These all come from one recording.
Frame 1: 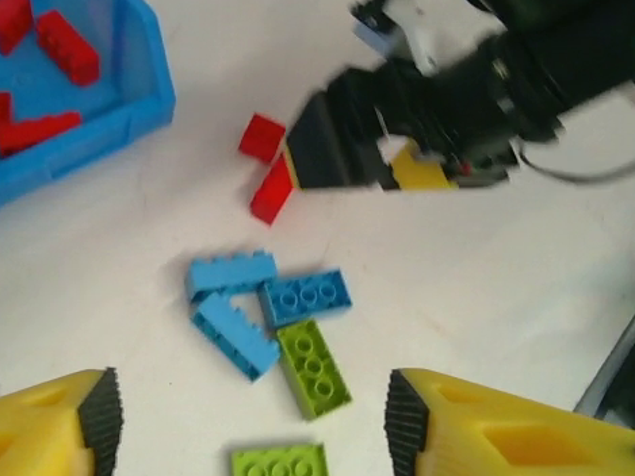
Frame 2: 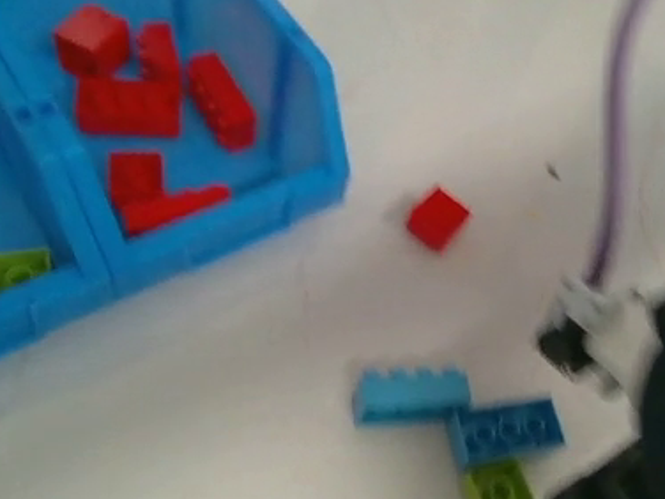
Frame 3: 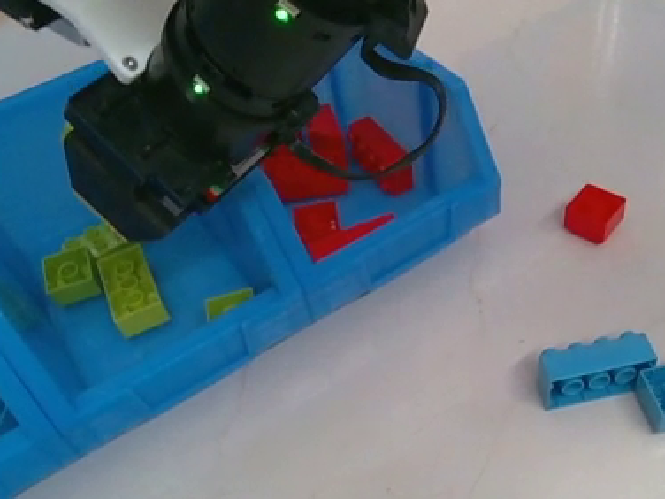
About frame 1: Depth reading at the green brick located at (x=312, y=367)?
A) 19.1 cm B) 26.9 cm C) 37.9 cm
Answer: C
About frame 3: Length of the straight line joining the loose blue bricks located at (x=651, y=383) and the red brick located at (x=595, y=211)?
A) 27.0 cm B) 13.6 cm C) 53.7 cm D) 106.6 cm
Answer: B
